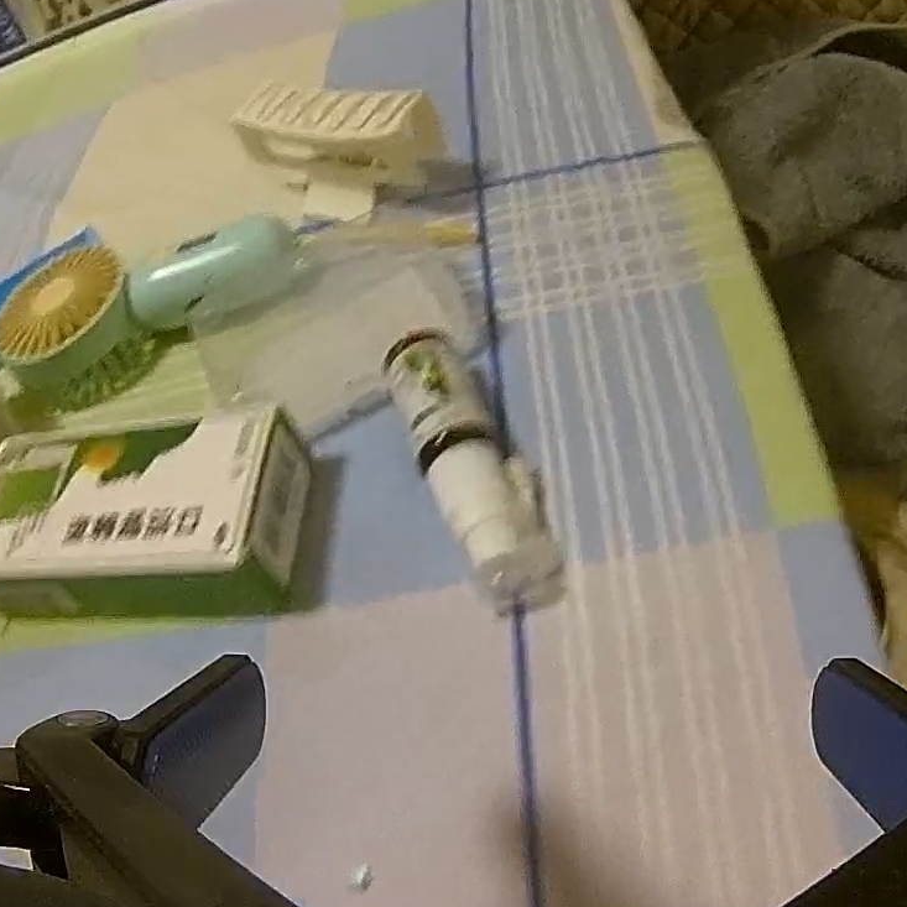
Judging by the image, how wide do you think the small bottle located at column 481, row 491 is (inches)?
0.9

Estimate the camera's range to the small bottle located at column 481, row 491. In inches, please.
10.0

